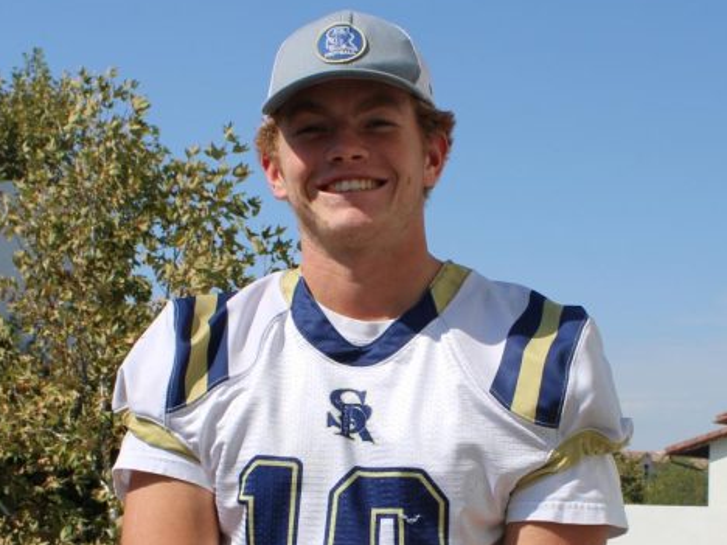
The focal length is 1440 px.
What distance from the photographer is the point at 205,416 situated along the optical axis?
1.79 m

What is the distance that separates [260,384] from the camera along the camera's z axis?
179cm

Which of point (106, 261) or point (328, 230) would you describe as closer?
point (328, 230)

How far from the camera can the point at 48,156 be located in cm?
825

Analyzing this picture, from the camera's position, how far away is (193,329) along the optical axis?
1853 millimetres

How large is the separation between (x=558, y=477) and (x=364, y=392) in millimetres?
258

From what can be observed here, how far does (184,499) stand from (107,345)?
5876 mm

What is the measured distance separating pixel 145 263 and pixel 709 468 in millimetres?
18529

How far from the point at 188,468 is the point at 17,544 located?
6.07 m

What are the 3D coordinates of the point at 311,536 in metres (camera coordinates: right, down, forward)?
(-0.06, 0.32, 1.71)

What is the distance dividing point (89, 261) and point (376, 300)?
6113mm

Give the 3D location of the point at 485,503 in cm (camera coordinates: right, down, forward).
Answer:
(15, 28, 171)

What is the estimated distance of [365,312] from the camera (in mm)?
1863

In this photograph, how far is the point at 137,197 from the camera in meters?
7.95

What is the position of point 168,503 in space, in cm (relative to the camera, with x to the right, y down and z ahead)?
(-24, 29, 179)

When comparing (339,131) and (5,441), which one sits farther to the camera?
(5,441)

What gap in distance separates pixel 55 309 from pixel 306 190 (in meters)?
6.17

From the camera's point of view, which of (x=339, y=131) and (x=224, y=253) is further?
(x=224, y=253)

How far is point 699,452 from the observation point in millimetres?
25342

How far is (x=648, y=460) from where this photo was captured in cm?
3699

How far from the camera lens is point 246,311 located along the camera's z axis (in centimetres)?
188
